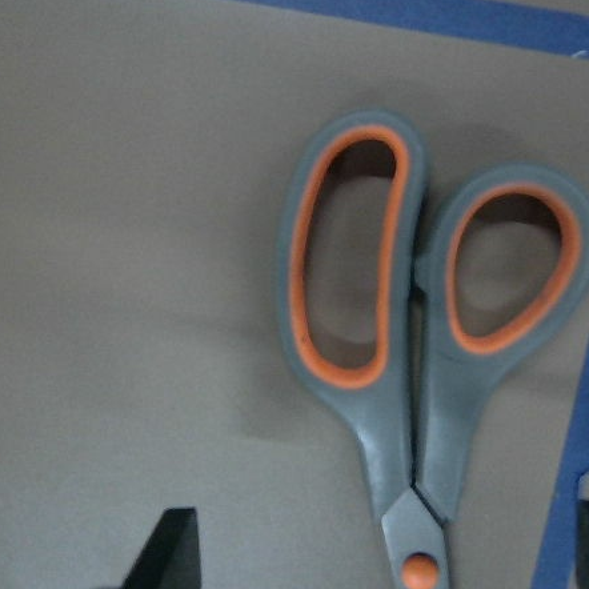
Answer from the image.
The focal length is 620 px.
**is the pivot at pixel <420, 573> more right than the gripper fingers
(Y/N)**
Y.

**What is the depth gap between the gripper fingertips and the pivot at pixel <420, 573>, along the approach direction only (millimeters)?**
5 mm in the pointing direction.

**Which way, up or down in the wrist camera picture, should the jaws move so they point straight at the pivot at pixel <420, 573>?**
Shift down, then it points at the pivot at pixel <420, 573>.

